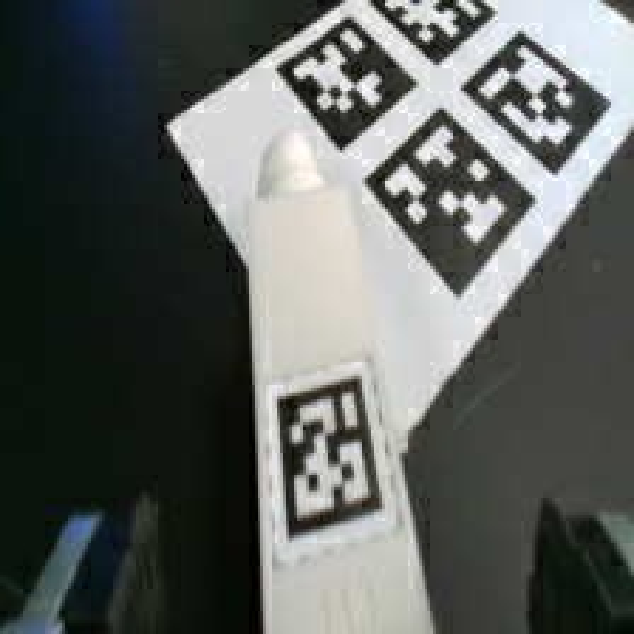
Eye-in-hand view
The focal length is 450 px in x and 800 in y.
> Camera distance of the loose white square-bar leg at pixel <318, 341>? Answer in a sentence.
That's 10.8 cm.
> What's the camera-distance offset of point <493, 208> beyond point <284, 530>? Tell me briefly.
About 8.4 cm further away.
> Between the marker board at pixel <454, 128> and point <256, 335>, which is nearer the lens? Answer in a sentence.
Point <256, 335> is in front.
> point <471, 72> or point <292, 205> nearer to camera
Answer in a sentence.
It looks like point <292, 205> is nearer.
> Camera-to-point <250, 162> range? Tell me briefly.
Estimated at 18.6 cm.
